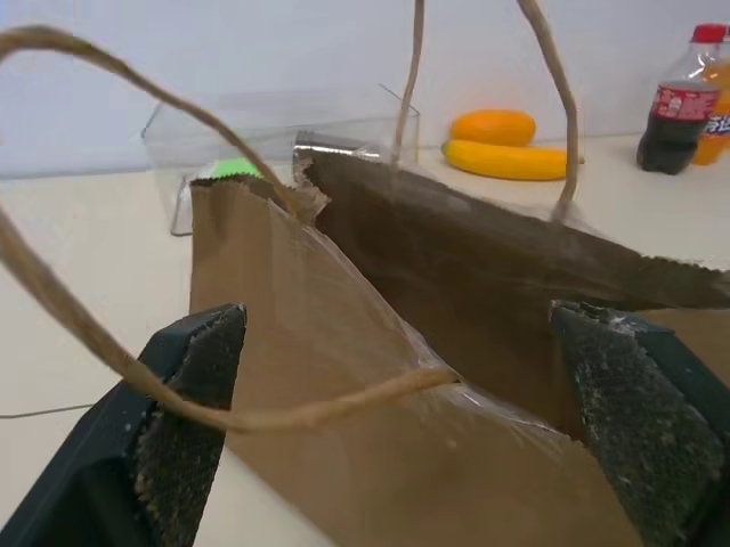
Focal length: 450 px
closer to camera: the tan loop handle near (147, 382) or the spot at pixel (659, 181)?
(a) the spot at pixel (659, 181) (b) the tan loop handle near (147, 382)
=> b
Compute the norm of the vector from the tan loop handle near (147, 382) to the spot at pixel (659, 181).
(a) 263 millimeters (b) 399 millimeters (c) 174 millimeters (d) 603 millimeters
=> d
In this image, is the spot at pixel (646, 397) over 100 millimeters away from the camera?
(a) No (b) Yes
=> a
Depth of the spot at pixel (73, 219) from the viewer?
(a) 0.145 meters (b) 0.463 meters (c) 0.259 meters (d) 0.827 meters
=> b
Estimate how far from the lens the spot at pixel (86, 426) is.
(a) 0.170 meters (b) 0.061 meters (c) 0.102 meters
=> b
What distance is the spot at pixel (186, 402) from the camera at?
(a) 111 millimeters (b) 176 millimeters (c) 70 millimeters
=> c
